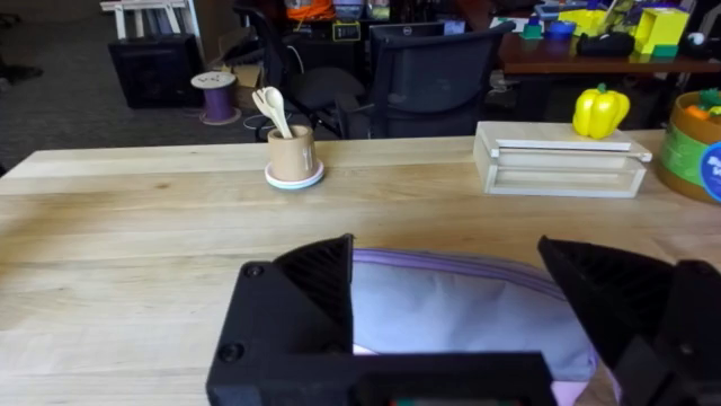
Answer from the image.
true distance the label @ [710, 169] to the tan cup @ [294, 162]: 490 mm
width of the tan cup @ [294, 162]: 57 mm
the label @ [710, 169] camera distance: 477 mm
camera range to the tan cup @ [294, 162]: 512 mm
